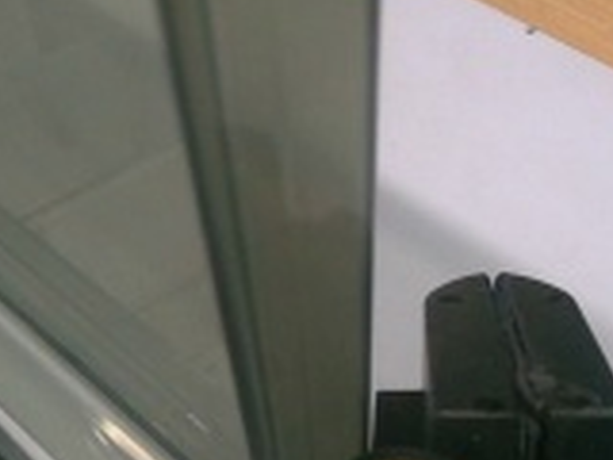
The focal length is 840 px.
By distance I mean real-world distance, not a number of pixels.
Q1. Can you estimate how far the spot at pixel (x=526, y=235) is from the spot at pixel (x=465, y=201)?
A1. In the real scene, the spot at pixel (x=465, y=201) and the spot at pixel (x=526, y=235) are separated by 1.9 cm, point to point.

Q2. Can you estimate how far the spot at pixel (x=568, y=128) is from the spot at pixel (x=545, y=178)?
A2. In the real scene, the spot at pixel (x=545, y=178) and the spot at pixel (x=568, y=128) are separated by 2.0 cm, point to point.

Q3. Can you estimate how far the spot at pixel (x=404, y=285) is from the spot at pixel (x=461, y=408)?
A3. In the real scene, the spot at pixel (x=461, y=408) and the spot at pixel (x=404, y=285) are separated by 12.3 cm, point to point.

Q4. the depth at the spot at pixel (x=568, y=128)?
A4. The estimated depth of the spot at pixel (x=568, y=128) from the camera is 22.4 cm.

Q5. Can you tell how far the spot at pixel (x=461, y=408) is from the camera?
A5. In this image, the depth of the spot at pixel (x=461, y=408) is roughly 7.5 cm.

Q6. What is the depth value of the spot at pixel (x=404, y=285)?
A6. Relative to the camera, the spot at pixel (x=404, y=285) sits at a depth of 19.7 cm.

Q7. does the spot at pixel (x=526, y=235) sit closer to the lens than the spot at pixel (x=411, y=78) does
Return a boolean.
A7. true

